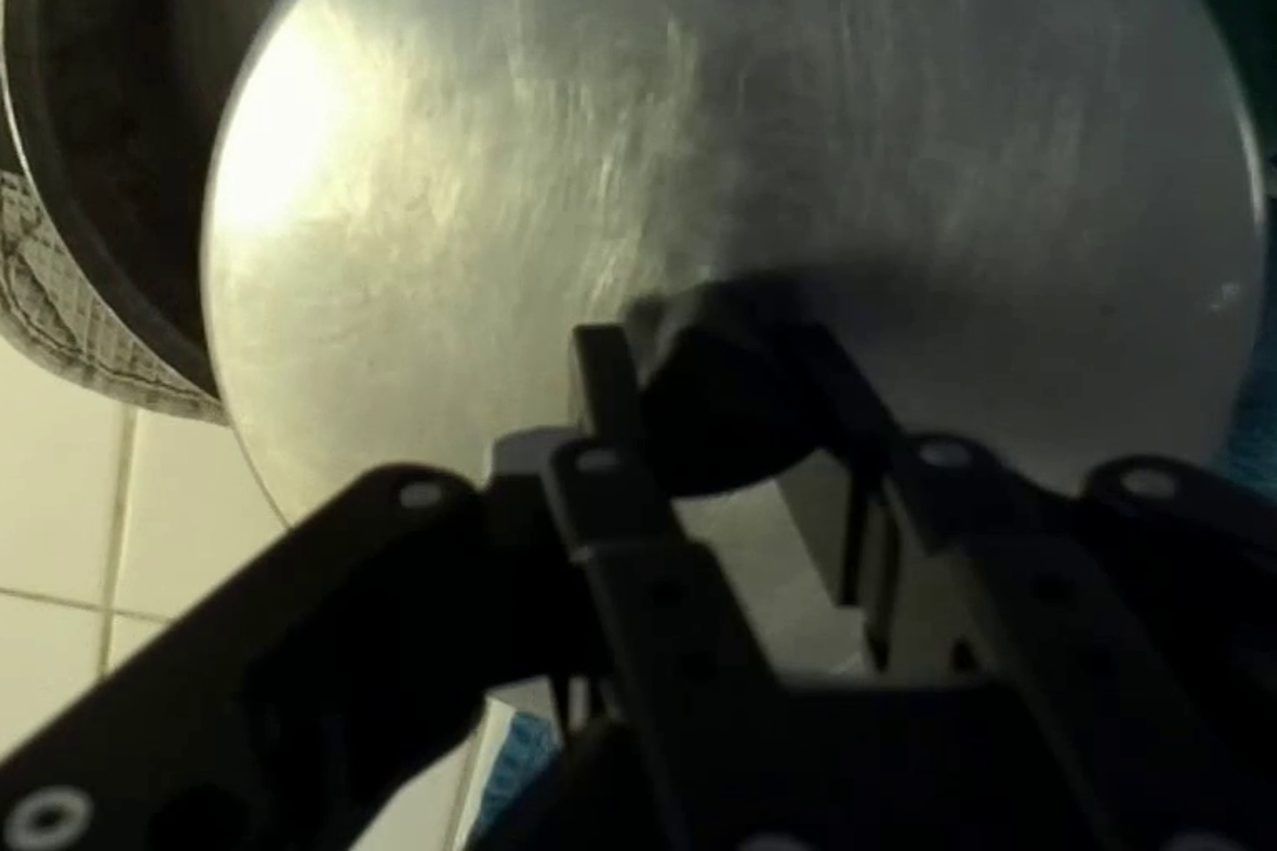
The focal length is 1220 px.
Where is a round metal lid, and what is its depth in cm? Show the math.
Pixel: (743, 20)
Endpoints: (221, 142), (1240, 102)
Apparent size = sqrt((1240 - 221)^2 + (142 - 102)^2) = 1020 px
True size: about 13.2 cm
Distance = focal length * true size / apparent size = 1220 * 13.2 / 1020 = 15.8 cm
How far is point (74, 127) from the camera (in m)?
0.242
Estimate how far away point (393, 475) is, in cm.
12.1
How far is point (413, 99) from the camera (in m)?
0.160
